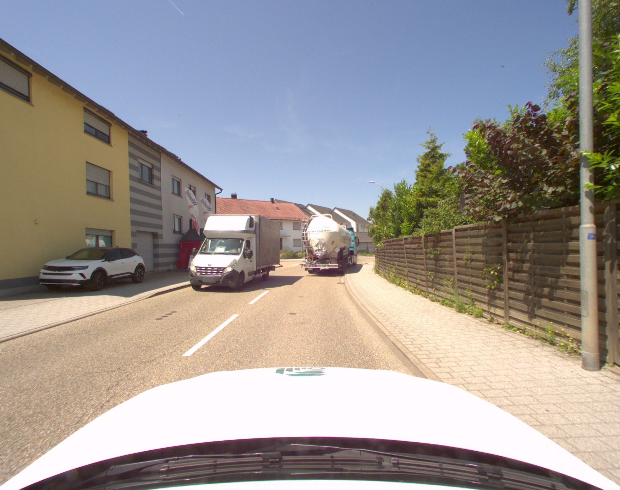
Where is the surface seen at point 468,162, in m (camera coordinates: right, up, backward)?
(3.18, 1.64, -6.34)

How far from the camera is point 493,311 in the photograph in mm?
5721

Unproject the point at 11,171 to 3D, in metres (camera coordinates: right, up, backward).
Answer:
(-9.74, 2.35, -9.53)

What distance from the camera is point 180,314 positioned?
7428mm

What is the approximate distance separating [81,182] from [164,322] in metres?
9.98

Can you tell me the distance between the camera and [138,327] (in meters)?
6.00

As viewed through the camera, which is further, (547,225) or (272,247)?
(272,247)

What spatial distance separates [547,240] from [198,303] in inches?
318

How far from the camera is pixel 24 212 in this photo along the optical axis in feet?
32.5

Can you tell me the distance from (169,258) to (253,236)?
32.7 feet

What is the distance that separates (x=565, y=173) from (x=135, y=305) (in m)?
9.55

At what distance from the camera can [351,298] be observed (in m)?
10.0

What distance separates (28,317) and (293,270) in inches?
725

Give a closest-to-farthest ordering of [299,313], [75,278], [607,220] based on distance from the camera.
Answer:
[607,220], [299,313], [75,278]

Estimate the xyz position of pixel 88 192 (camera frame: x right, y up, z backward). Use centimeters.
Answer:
(-996, 231, -1324)

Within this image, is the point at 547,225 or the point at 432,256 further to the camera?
the point at 432,256

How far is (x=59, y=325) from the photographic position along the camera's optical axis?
19.8 ft

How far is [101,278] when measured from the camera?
415 inches

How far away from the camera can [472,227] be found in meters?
6.39

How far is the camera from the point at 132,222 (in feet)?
53.0

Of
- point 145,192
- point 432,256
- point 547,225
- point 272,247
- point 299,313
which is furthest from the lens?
point 145,192

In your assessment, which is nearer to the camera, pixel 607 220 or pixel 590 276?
pixel 607 220

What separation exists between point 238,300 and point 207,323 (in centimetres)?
317
